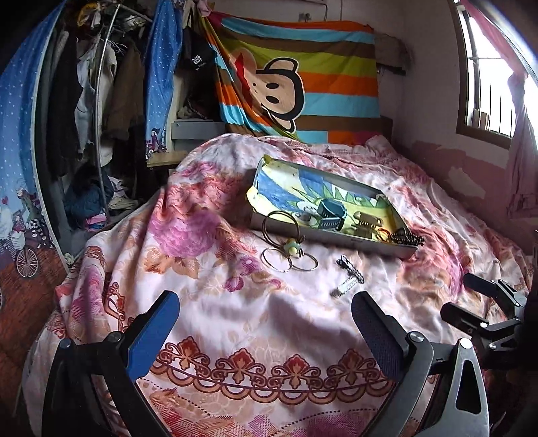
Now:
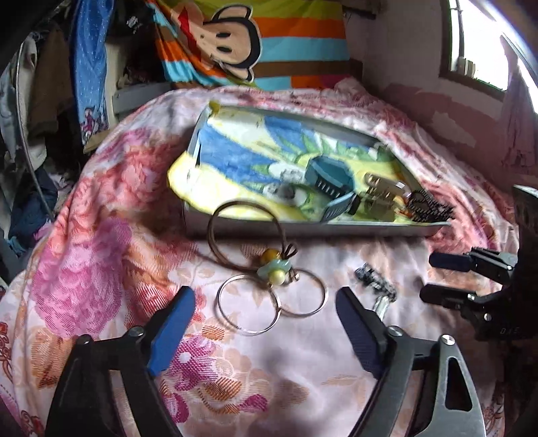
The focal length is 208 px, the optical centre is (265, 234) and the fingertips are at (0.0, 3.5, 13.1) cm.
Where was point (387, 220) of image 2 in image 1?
[364, 237]
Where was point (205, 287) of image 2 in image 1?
[257, 247]
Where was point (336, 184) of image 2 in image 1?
[332, 213]
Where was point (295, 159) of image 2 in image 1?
[314, 201]
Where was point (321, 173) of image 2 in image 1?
[326, 207]
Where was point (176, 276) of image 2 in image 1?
[244, 240]
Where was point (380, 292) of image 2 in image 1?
[352, 275]
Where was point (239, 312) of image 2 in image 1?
[272, 261]
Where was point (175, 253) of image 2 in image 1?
[243, 233]
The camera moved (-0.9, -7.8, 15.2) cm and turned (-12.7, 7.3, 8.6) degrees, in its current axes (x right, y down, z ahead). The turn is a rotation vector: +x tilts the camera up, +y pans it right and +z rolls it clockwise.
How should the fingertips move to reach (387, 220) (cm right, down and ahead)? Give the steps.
Same point in image 1: (364, 237)
Lens distortion: noticeable, but triangulation still works here
Without the rotation = (364, 237) rotated by (12.7, -7.3, -8.6) degrees = (331, 179)
Shift in x = 331 - 387 = -56 px
Pixels from centre = 331 - 265 = 66 px
Depth = (focal length · move right - pixels from centre · move ahead) / shift = (208 · (-0.9) - 66 · 15.2) / (-56) = (-187.2 - 1003.2) / (-56) = -1190.4 / (-56) = 21.3 cm
Right of the camera ≈ 14.4 cm
Down from the camera ≈ -1.7 cm
Offset = (right, down, depth) - fingertips = (14.4, -1.7, 21.3) - (0.0, 3.5, 13.1) = (14.4, -5.2, 8.2) cm
Between the fingers? no
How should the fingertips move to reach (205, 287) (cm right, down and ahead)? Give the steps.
Same point in image 1: (257, 247)
Lens distortion: small
Without the rotation = (257, 247) rotated by (12.7, -7.3, -8.6) degrees = (229, 204)
Shift in y = 204 - 287 = -83 px
Pixels from centre = 204 - 234 = -30 px
Depth = (focal length · move down - pixels from centre · move ahead) / shift = (208 · (-7.8) - (-30) · 15.2) / (-83) = (-1622.4 - (-456)) / (-83) = -1166.4 / (-83) = 14.1 cm
Right of the camera ≈ -4.3 cm
Down from the camera ≈ 3.8 cm
Offset = (right, down, depth) - fingertips = (-4.3, 3.8, 14.1) - (0.0, 3.5, 13.1) = (-4.3, 0.3, 1.0) cm
Between the fingers? maybe
